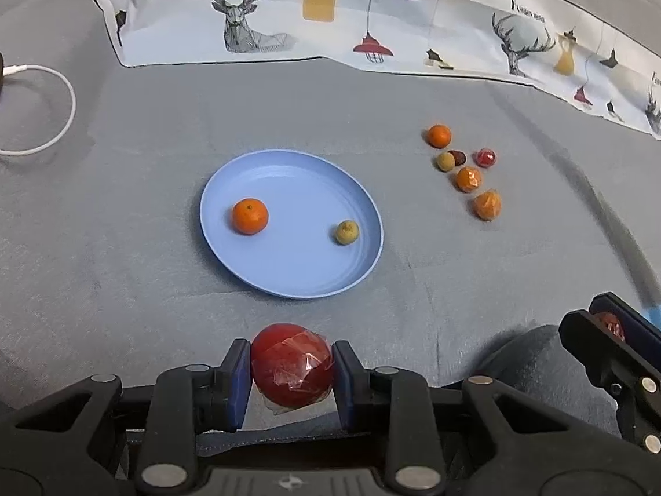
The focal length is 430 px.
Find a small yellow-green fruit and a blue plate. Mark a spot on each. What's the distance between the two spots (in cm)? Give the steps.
Small yellow-green fruit: pixel (346, 232), depth ~ 46.0 cm
Blue plate: pixel (307, 277), depth ~ 43.7 cm
Difference in the image plane ~ 6.2 cm
Depth difference = 46.0 - 43.7 = 2.3 cm
Straight-line distance = sqrt(difference in the image plane**2 + depth difference**2) = sqrt(6.2**2 + 2.3**2) = 6.6 cm
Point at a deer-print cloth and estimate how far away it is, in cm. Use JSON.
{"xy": [336, 10], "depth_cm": 71.0}
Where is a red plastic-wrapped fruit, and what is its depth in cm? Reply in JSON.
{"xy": [292, 372], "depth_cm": 12.7}
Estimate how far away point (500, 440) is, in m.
0.066
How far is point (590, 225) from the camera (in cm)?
59.1
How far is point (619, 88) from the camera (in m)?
0.871
